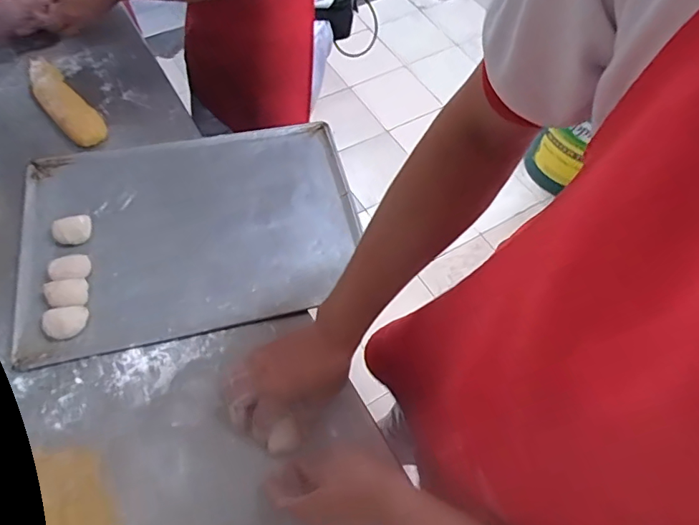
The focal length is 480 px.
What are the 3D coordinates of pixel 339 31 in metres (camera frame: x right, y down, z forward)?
(-0.020, -0.482, 1.010)

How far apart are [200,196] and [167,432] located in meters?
0.346

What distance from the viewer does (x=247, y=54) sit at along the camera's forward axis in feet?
2.974

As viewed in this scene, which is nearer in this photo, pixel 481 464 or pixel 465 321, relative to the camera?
pixel 481 464

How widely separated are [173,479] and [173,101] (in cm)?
59.3

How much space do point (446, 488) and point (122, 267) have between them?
50.0cm

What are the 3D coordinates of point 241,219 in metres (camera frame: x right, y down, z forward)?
(-0.159, -0.064, 0.715)

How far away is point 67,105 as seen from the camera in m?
0.793

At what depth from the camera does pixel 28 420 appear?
1.819ft

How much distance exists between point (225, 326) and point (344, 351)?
19.4 centimetres

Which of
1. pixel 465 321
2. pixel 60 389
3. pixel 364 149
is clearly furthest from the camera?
pixel 364 149

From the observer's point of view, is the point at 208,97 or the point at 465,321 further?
the point at 208,97

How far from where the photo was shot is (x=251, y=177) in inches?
29.75

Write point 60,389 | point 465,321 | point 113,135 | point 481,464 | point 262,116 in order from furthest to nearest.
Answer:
point 262,116 > point 113,135 > point 60,389 > point 465,321 > point 481,464

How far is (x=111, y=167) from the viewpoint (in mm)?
747

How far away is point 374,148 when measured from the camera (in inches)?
76.06

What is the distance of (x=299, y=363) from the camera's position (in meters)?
0.504

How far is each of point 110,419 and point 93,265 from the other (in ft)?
0.706

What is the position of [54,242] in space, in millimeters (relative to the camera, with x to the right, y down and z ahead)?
(-409, -28, 671)

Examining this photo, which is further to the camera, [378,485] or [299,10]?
[299,10]

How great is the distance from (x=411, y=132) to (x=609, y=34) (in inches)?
69.11

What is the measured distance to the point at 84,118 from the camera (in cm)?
78.4

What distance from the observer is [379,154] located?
193.0 centimetres
